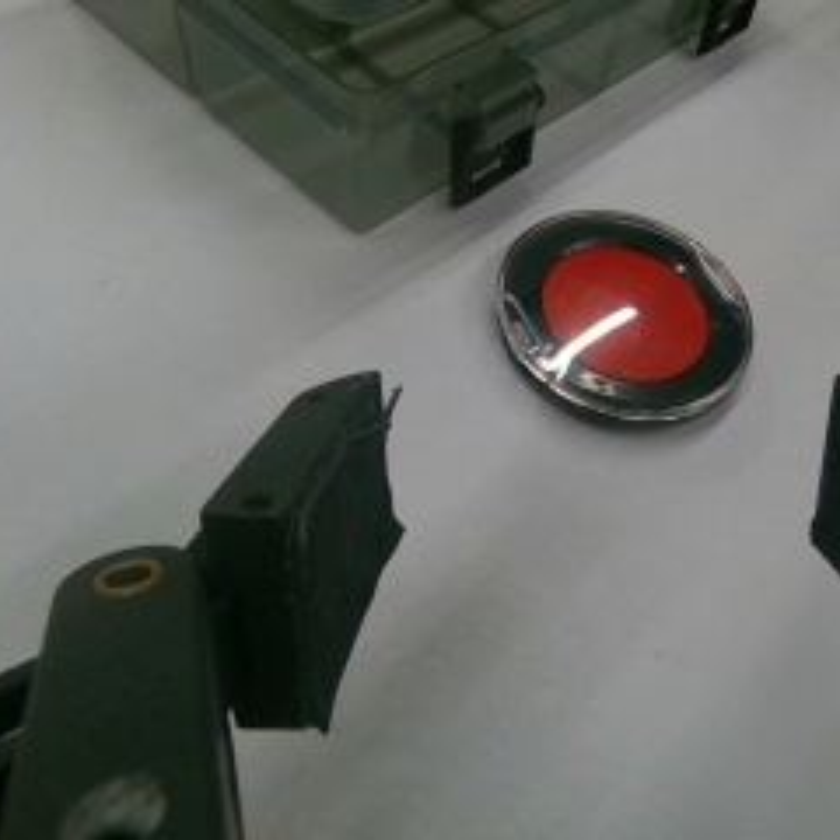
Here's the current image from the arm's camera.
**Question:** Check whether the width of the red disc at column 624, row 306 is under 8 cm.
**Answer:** yes

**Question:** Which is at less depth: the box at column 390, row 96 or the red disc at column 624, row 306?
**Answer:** The box, by the look of it.

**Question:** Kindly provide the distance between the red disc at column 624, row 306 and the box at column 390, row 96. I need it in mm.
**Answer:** Close to 69 mm.

